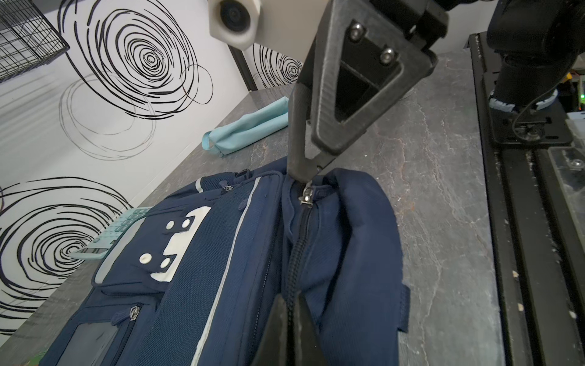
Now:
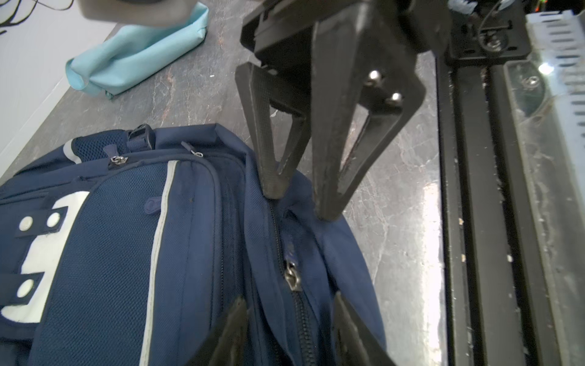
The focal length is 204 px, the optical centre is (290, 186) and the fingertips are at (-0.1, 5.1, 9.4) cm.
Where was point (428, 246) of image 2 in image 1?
[482, 289]
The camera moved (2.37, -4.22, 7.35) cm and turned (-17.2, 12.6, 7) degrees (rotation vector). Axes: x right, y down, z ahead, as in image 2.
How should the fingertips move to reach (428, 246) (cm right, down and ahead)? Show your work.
In image 1: (482, 289)
Lens distortion: small
Without the rotation = (482, 289) rotated by (17.2, -12.6, -7) degrees = (406, 195)
Shift in y = 195 - 246 = -51 px
Pixels from centre = 195 - 186 = 9 px
Depth = (focal length * move down - pixels from centre * move ahead) / shift = (204 * (-4.22) - 9 * 7.35) / (-51) = (-860.88 - 66.15) / (-51) = -927.03 / (-51) = 18.2 cm
Right of the camera ≈ 12.4 cm
Down from the camera ≈ 5.0 cm
Offset = (right, down, depth) - fingertips = (12.4, 5.0, 18.2) - (-0.1, 5.1, 9.4) = (12.5, -0.1, 8.8) cm
Between the fingers? no
